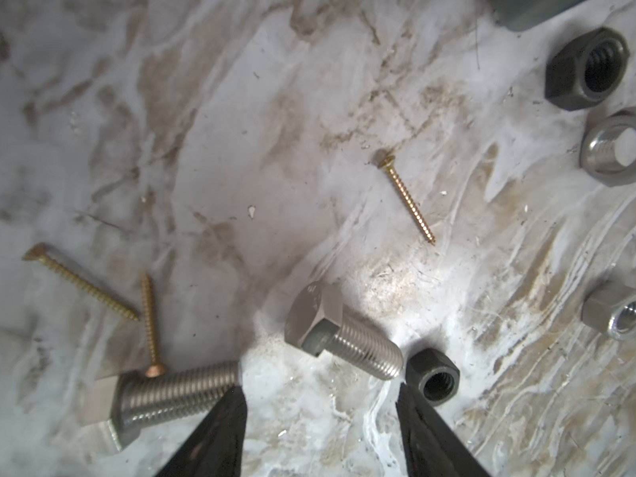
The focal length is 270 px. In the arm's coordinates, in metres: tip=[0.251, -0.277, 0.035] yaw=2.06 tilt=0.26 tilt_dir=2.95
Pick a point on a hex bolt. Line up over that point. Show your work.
Hex bolt: at (319, 328)
Spot straight below the gripper: (312, 355)
Offset right in the picture: about 0.000 m
Offset up in the picture: about 0.026 m
Picture right, in the arm's axes = (cos(yaw), sin(yaw)) = (cos(2.06), sin(2.06)) = (-0.470, 0.883)
Picture up, in the arm's axes = (-sin(yaw), cos(yaw)) = (-0.883, -0.470)
Move = offset right * picture right + offset up * picture up = 0.000 * (-0.470, 0.883) + 0.026 * (-0.883, -0.470) = (-0.023, -0.012) m
New position = tip + move = (0.251, -0.277) + (-0.023, -0.012) = (0.228, -0.289) m
Distance to move = sqrt((-0.023)^2 + (-0.012)^2) = 0.026 m
Lined up before moving (within 0.02 m)? 0.026 >= 0.02, so no
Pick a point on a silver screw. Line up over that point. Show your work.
Silver screw: at (131, 401)
Spot straight below the gripper: (312, 355)
Offset right in the picture: about -0.065 m
Offset up in the picture: about 0.001 m
Picture right, in the arm's axes = (cos(yaw), sin(yaw)) = (cos(2.06), sin(2.06)) = (-0.470, 0.883)
Picture up, in the arm's axes = (-sin(yaw), cos(yaw)) = (-0.883, -0.470)
Move = offset right * picture right + offset up * picture up = -0.065 * (-0.470, 0.883) + 0.001 * (-0.883, -0.470) = (0.030, -0.058) m
New position = tip + move = (0.251, -0.277) + (0.030, -0.058) = (0.281, -0.335) m
Distance to move = sqrt(0.030^2 + (-0.058)^2) = 0.065 m
Lined up before moving (within 0.02 m)? 0.065 >= 0.02, so no
